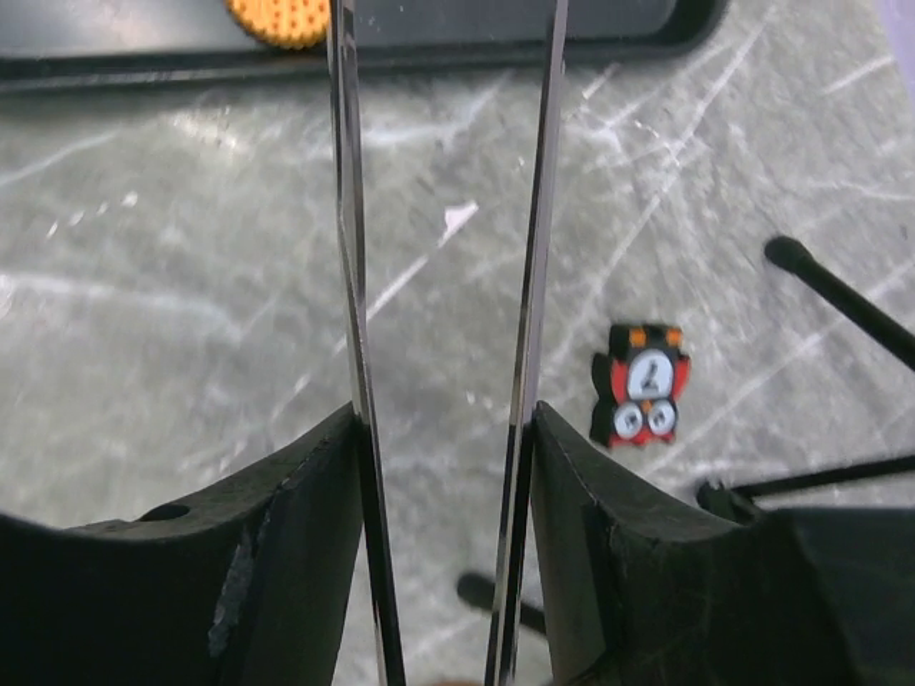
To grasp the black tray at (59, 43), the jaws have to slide left.
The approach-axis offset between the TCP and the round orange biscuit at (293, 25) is 5.9in.
